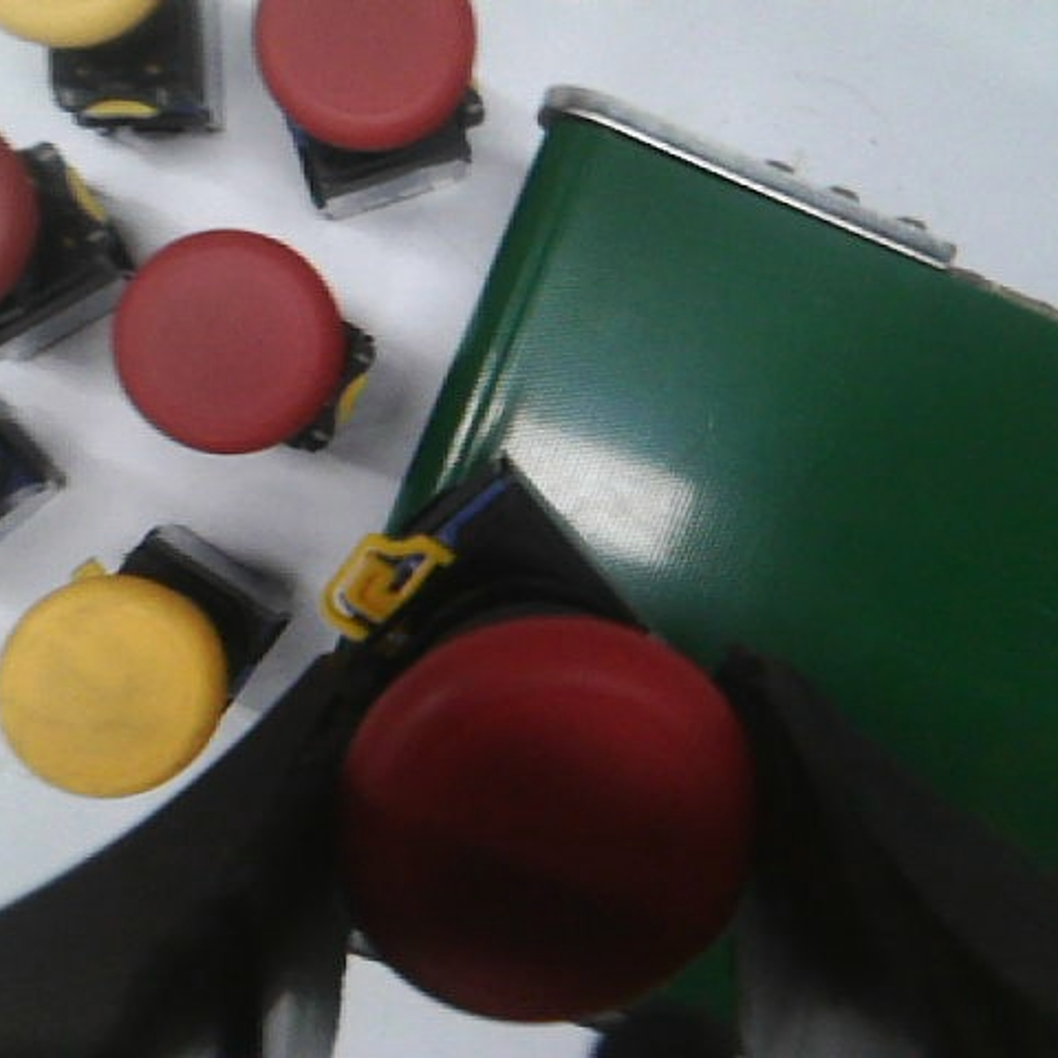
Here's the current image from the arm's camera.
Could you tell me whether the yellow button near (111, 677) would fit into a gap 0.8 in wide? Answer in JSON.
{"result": false}
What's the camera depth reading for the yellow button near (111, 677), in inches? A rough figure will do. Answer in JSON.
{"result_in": 7}
